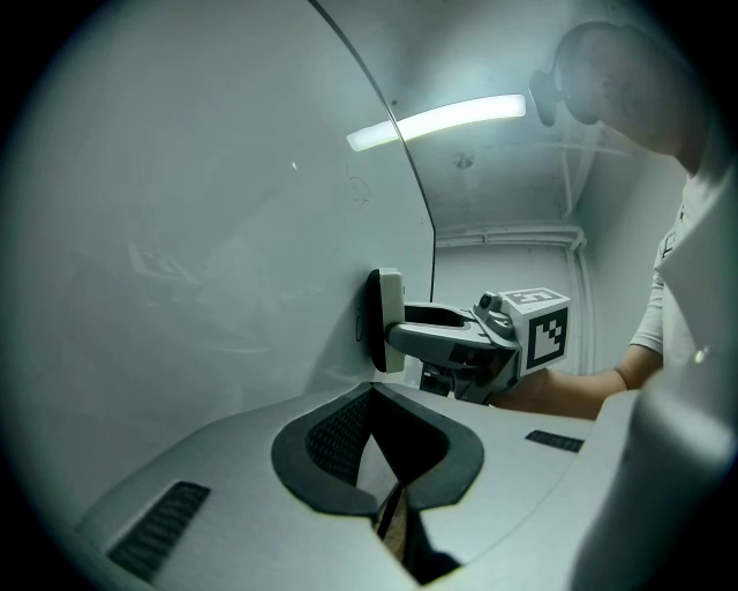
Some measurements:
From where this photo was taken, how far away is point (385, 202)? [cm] 24.5 centimeters
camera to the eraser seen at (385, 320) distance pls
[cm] 16.5 centimeters
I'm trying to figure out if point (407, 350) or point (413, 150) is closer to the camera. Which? Point (407, 350)
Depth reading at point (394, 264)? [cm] 28.1 centimeters
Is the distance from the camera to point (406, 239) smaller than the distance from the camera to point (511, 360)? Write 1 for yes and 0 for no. 0
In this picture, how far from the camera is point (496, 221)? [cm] 187.5 centimeters
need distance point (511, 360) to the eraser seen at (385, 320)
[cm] 12.5 centimeters
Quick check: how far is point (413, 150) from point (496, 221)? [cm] 137.9 centimeters
